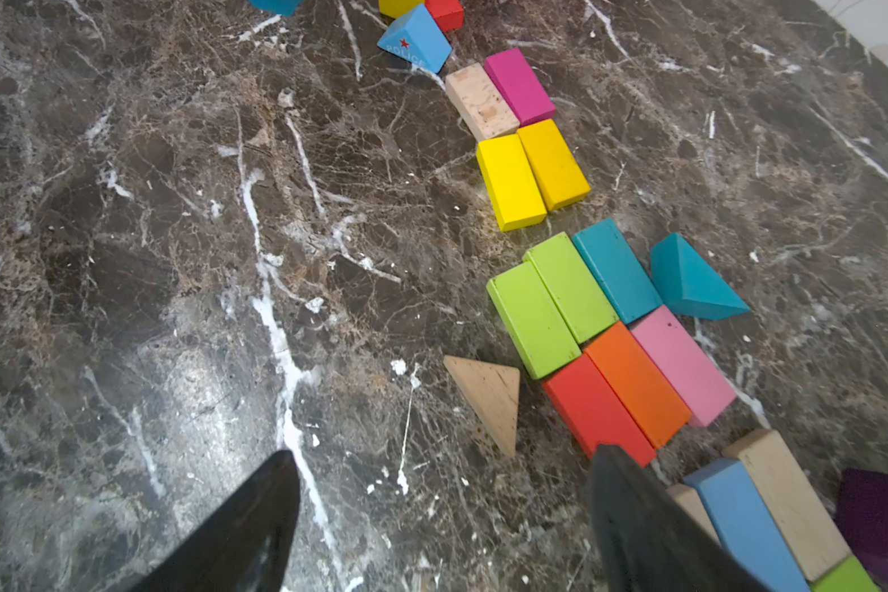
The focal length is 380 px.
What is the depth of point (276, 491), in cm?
8.3
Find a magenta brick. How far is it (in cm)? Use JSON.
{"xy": [520, 84], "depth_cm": 28.4}
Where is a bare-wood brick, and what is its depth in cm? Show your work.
Position in the image: (481, 102)
Edge pixels: (458, 70), (501, 136)
Size in the image = sqrt((501 - 458)**2 + (136 - 70)**2) = 79 px
Real size ~ 5.9 cm
Distance = focal length * real size / size in the image = 380 * 5.9 / 79 = 28.4 cm
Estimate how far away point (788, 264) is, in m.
0.264
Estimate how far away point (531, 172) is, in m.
0.259
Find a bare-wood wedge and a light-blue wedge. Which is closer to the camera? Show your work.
Bare-wood wedge: at (489, 399), depth ~ 19.4 cm
Light-blue wedge: at (414, 40), depth ~ 28.6 cm
Comparison: 19.4 < 28.6
Answer: bare-wood wedge
